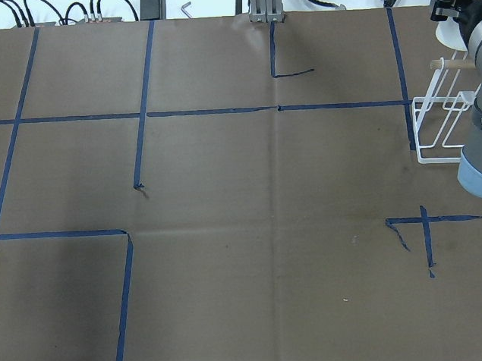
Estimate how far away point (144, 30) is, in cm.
108.4
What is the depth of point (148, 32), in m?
1.08
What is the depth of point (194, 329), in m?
0.82
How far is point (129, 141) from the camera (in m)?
0.97
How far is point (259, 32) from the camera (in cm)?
105.1
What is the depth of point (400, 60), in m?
1.01
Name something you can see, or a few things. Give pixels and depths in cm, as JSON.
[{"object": "black power adapter", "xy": [152, 3], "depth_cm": 120.5}]
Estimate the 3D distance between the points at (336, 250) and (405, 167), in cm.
19.7
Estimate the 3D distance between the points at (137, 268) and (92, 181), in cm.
19.4
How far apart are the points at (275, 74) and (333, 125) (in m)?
0.16
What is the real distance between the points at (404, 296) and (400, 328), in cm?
5.3
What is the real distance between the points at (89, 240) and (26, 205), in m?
0.14
